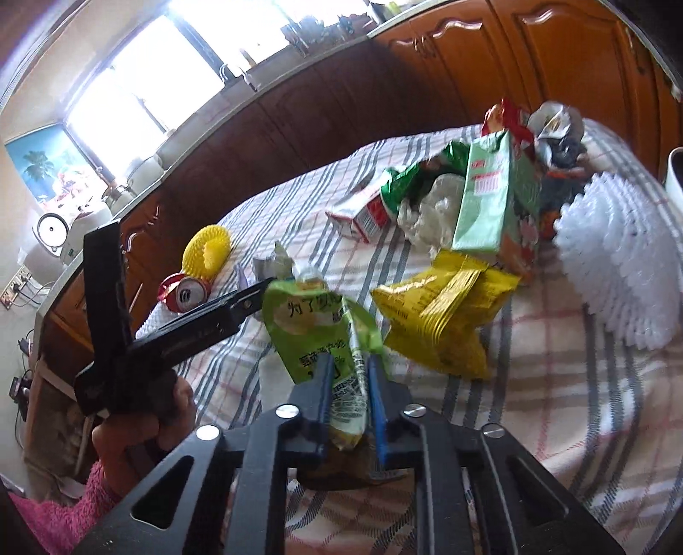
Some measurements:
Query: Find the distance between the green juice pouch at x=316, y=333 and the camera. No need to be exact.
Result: 13cm.
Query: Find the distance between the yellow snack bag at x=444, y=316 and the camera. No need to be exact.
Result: 10cm.
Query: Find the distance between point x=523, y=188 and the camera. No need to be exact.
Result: 11cm.
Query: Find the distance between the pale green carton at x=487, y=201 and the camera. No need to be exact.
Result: 11cm.
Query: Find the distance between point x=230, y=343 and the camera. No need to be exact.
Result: 24cm.
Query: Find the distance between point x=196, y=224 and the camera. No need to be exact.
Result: 135cm.
